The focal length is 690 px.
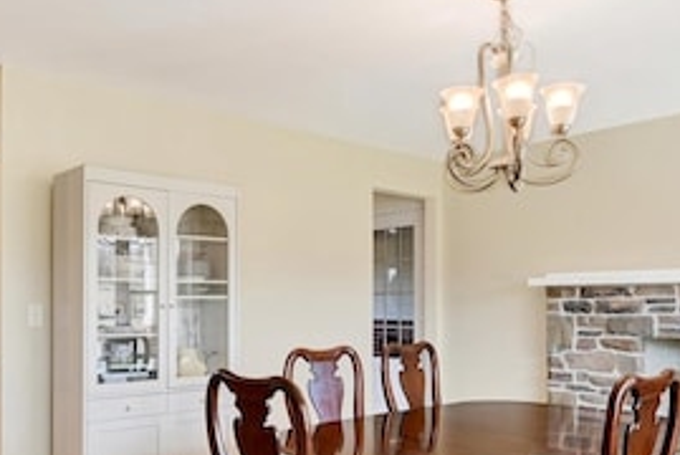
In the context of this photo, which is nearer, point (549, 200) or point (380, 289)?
point (549, 200)

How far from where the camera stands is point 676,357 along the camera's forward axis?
4.50 meters

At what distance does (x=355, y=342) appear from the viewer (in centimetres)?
478

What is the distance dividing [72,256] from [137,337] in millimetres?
508

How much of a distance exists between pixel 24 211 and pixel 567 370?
11.6 feet

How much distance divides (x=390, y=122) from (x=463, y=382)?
210 cm

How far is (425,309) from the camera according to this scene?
548cm

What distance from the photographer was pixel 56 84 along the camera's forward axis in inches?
139

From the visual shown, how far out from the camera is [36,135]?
11.3 feet

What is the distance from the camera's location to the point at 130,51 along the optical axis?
323cm

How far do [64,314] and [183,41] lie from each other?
1.41 m

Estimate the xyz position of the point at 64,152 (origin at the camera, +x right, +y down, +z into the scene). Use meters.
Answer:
(-1.42, -0.37, 3.52)

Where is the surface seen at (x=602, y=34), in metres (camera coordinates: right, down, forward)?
(1.12, -0.81, 3.21)

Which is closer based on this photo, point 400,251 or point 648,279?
point 648,279

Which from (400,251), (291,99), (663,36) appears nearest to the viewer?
(663,36)

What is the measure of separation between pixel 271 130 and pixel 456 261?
190 centimetres

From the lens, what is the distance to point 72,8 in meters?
2.77

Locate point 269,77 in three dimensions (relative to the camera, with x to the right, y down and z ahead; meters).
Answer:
(-0.38, -0.75, 3.64)

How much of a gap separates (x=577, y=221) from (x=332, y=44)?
2451mm

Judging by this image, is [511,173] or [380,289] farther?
[380,289]

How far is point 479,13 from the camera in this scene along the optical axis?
2930 mm

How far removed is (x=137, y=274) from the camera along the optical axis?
11.2 feet

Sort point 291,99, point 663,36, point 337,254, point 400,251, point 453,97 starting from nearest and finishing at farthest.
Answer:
point 453,97, point 663,36, point 291,99, point 337,254, point 400,251
